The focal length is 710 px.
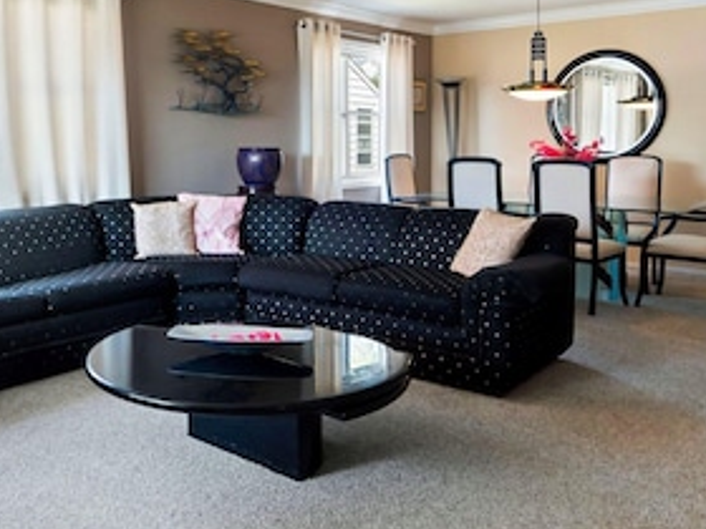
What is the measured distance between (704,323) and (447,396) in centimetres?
227

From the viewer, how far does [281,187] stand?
614 centimetres

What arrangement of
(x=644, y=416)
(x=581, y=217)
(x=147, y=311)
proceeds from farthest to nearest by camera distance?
1. (x=581, y=217)
2. (x=147, y=311)
3. (x=644, y=416)

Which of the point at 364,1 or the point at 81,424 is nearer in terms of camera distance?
the point at 81,424

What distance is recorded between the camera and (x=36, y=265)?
3.92 meters

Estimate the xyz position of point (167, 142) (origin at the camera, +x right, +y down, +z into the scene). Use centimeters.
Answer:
(-139, -91, 511)

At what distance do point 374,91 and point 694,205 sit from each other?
2.96m

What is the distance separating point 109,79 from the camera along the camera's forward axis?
446 centimetres

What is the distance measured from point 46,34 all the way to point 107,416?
8.19 ft

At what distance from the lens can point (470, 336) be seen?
137 inches

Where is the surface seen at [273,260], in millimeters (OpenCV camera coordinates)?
(-495, -36, 4299)

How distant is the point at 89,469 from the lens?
2.61 meters

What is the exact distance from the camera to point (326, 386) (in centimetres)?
241

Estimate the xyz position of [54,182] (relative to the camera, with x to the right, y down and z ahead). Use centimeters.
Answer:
(-190, -52, 430)

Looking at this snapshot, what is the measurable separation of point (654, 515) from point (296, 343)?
4.18 ft

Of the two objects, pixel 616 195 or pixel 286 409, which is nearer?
pixel 286 409

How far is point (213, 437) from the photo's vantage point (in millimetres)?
2815

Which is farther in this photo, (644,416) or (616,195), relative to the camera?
(616,195)

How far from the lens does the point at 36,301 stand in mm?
3429

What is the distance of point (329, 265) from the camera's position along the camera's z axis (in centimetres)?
420

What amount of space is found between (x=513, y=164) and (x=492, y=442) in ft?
15.9

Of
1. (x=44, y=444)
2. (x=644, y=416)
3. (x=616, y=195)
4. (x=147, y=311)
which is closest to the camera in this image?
(x=44, y=444)

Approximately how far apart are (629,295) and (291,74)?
3174 millimetres
